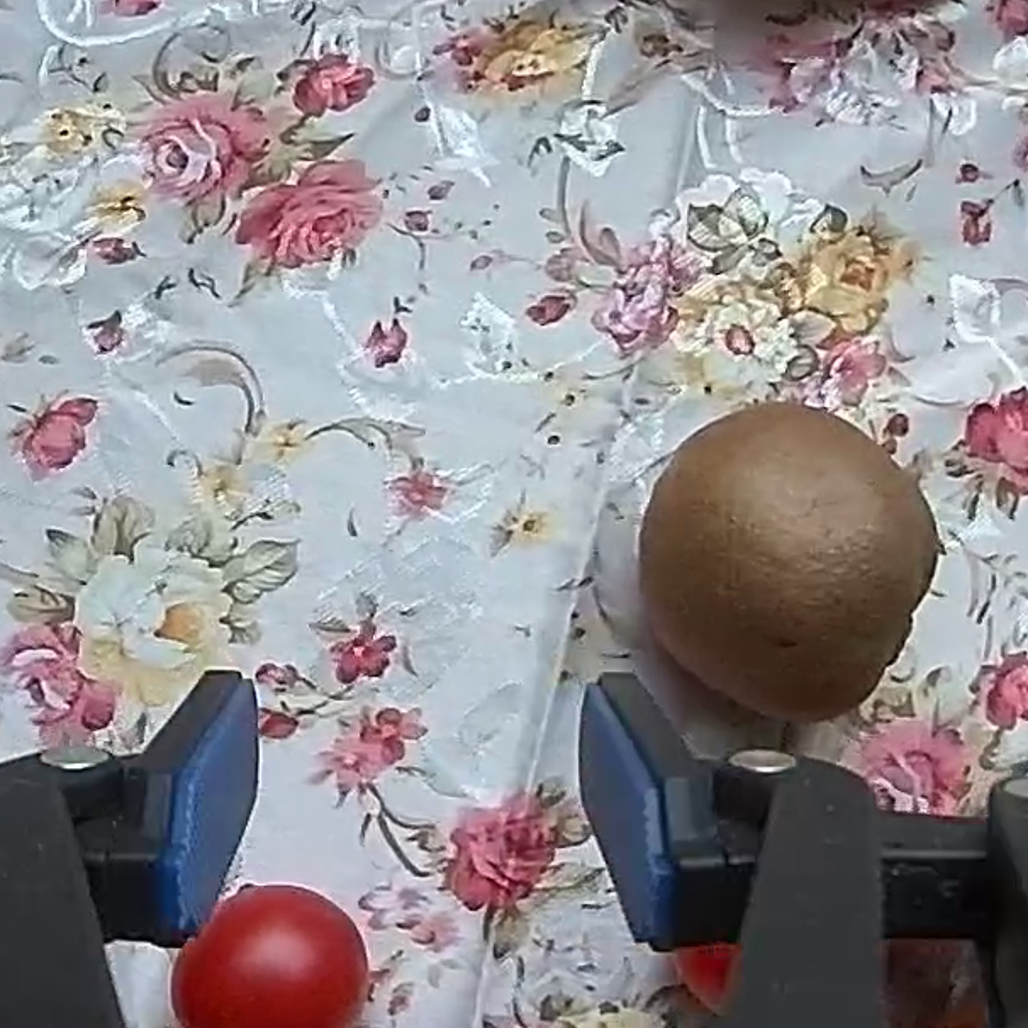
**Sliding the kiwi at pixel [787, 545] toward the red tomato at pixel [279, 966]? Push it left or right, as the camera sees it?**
left

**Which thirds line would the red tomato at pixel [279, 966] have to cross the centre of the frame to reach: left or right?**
right

